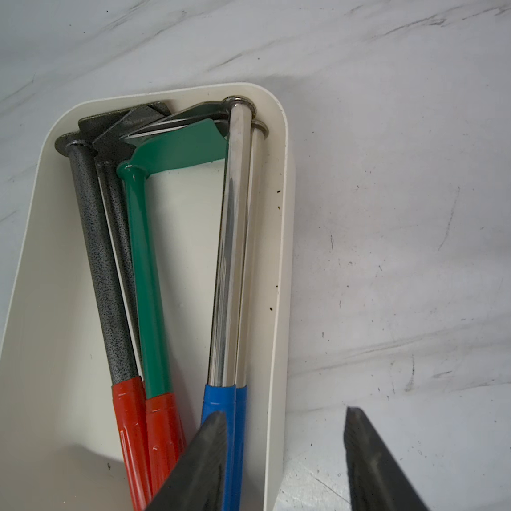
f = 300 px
**Question:** How far does the arm still need to advance before the fingertips are even with the green shaft seen at column 152, row 320 (cm)?
**Answer:** Around 16.5 centimetres.

**Question:** How far does the arm still need to advance before the fingertips are even with the blue handle seen at column 220, row 396 (cm)?
**Answer:** Around 10.5 centimetres.

**Question:** How far does the arm still need to advance before the fingertips are even with the storage box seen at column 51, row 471 (cm)?
**Answer:** Around 11.1 centimetres.

**Question:** How far apart sideways are the gripper tips and the blue handle seen at column 220, row 396, and in what direction (cm)?
**Answer:** Left 5.3 centimetres.

